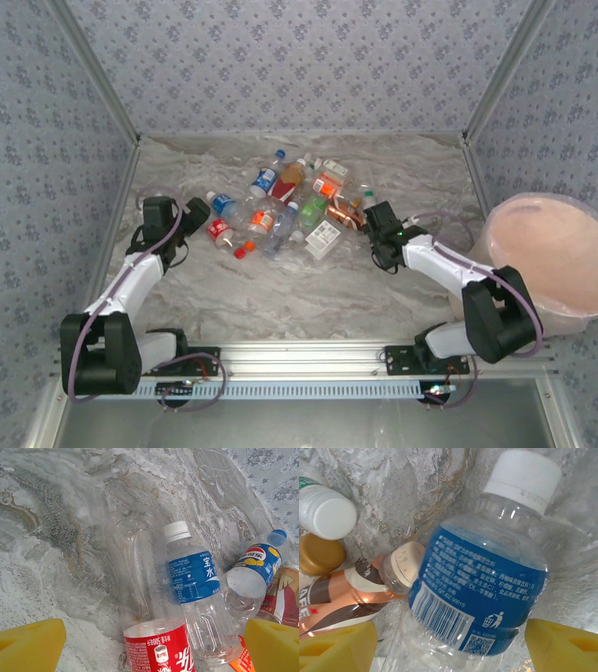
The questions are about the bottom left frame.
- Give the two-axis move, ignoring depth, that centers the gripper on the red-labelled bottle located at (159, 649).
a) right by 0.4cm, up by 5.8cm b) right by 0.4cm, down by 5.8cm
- b) right by 0.4cm, down by 5.8cm
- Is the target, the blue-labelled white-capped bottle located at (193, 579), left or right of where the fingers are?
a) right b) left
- a) right
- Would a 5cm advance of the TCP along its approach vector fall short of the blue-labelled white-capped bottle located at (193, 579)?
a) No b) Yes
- b) Yes
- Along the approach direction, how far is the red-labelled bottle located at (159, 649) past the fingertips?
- 3.5cm.
